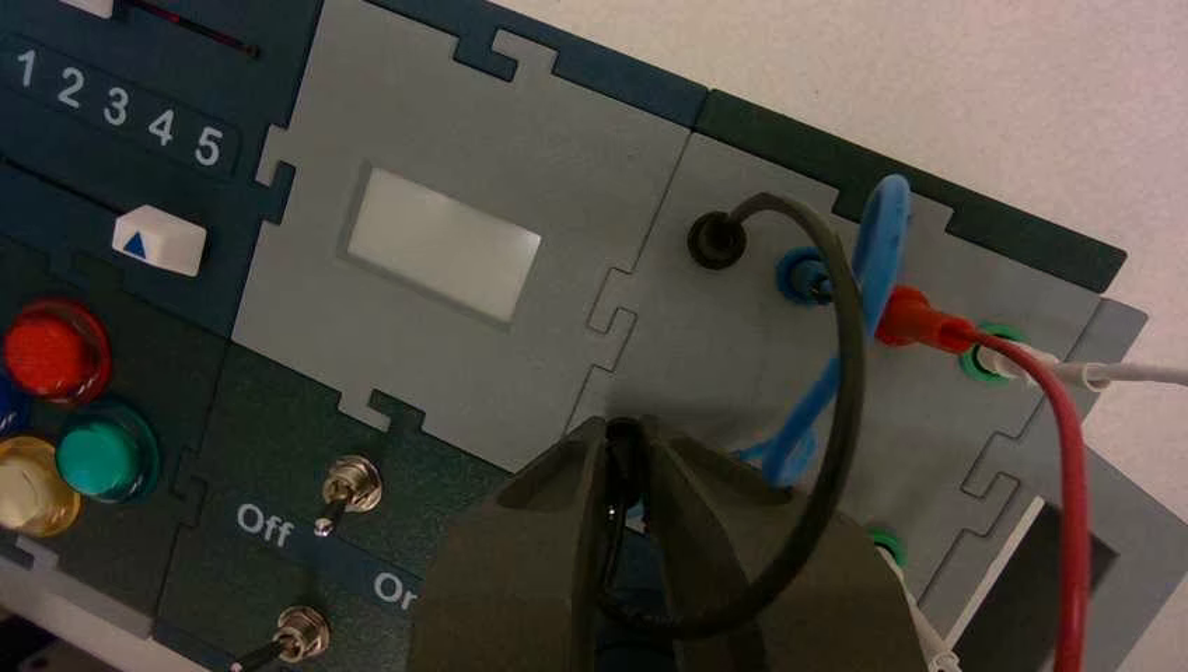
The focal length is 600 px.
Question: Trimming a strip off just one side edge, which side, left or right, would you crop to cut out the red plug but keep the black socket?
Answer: right

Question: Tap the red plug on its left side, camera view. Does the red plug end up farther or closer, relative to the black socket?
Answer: farther

